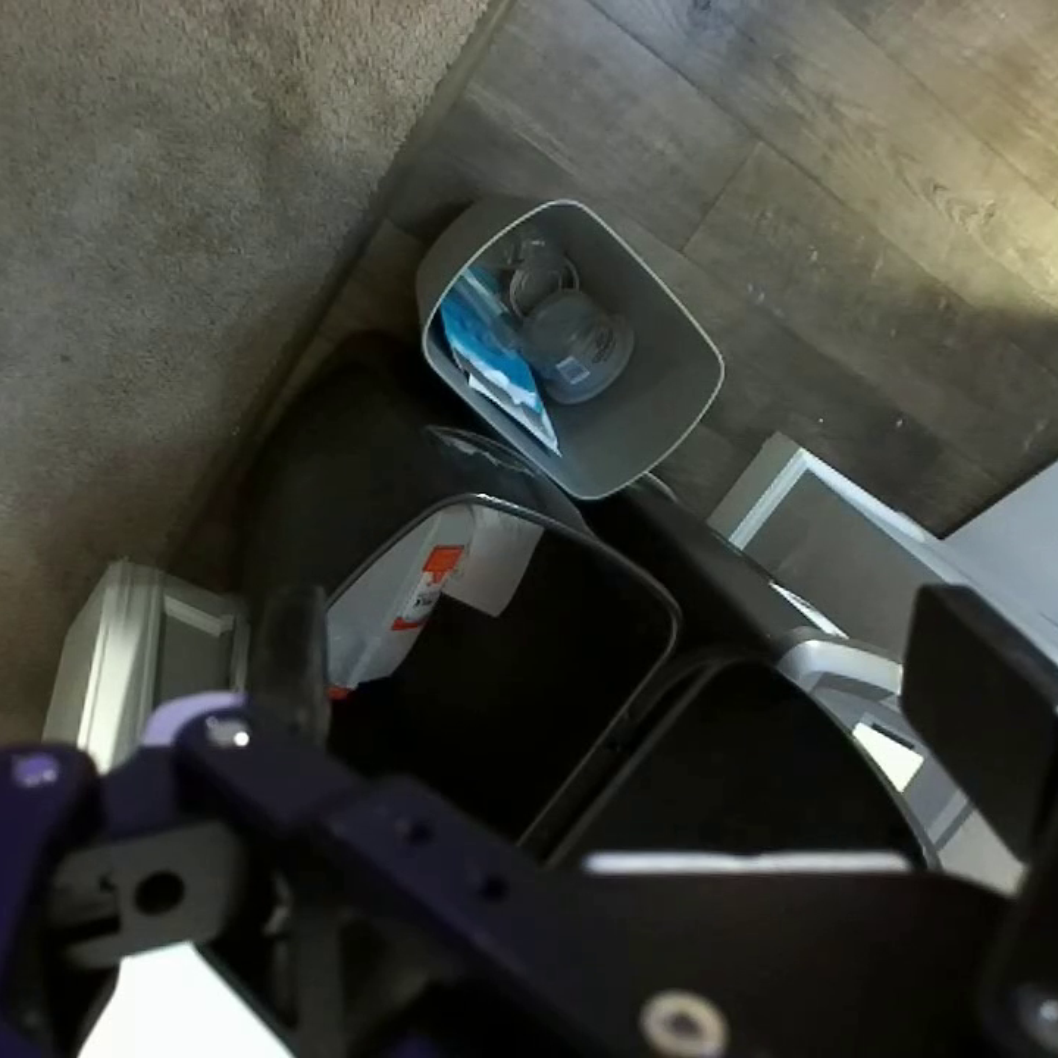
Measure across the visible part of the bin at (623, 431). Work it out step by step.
Physical size ≈ 22.0 cm
Edge pixels: (480, 418), (639, 259)
Size in the image = sqrt((639 - 480)^2 + (418 - 259)^2) = 225 px
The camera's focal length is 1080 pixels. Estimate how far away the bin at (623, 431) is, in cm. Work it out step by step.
Depth = focal length * physical size / size in the image = 1080 * 22.0 / 225 = 105.6 cm
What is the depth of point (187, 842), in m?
0.112
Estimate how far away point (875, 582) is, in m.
1.204
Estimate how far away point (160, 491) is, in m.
1.285
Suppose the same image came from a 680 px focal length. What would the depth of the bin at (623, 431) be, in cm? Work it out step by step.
Depth = focal length * physical size / size in the image = 680 * 22.0 / 225 = 66.5 cm
